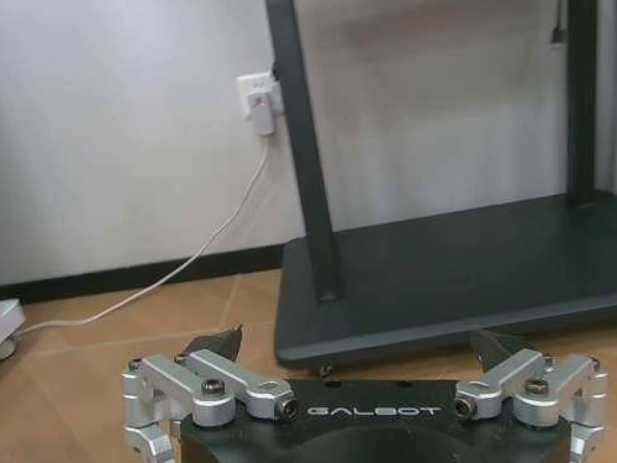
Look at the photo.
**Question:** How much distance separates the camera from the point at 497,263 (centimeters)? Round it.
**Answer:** Relative to the camera, the point at 497,263 sits at a depth of 79 cm.

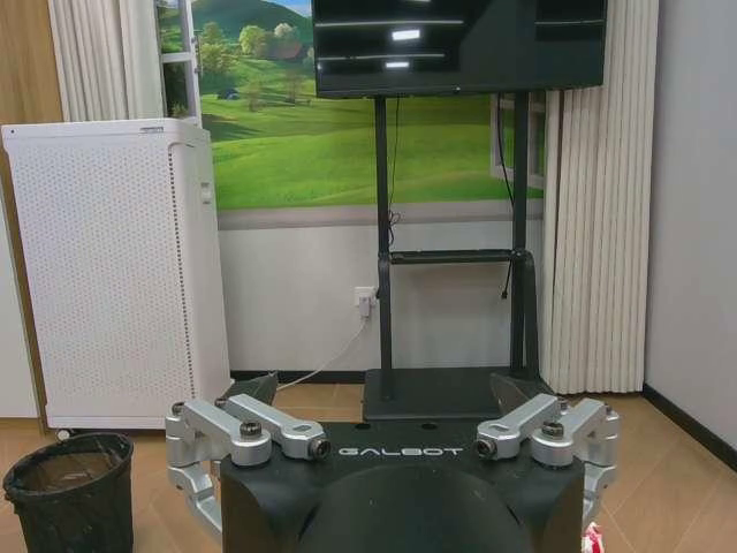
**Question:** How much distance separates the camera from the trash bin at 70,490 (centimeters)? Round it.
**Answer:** Relative to the camera, the trash bin at 70,490 sits at a depth of 90 cm.

